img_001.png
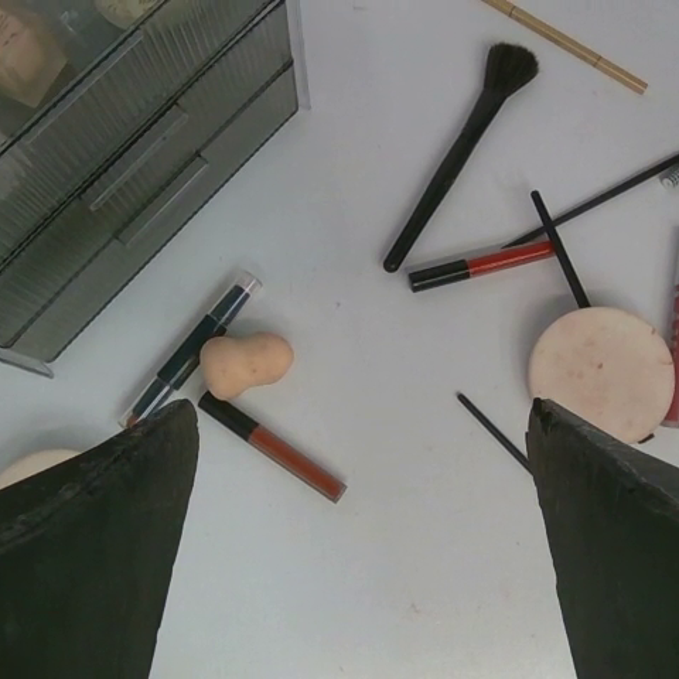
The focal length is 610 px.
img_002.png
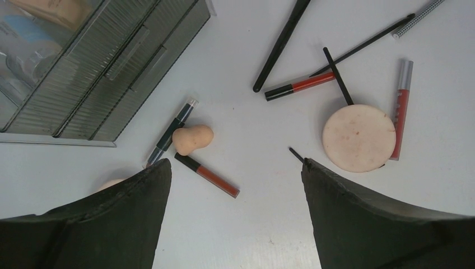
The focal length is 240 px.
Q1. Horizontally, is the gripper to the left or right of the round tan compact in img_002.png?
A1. Left

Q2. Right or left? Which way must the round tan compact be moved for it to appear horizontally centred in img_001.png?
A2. Left

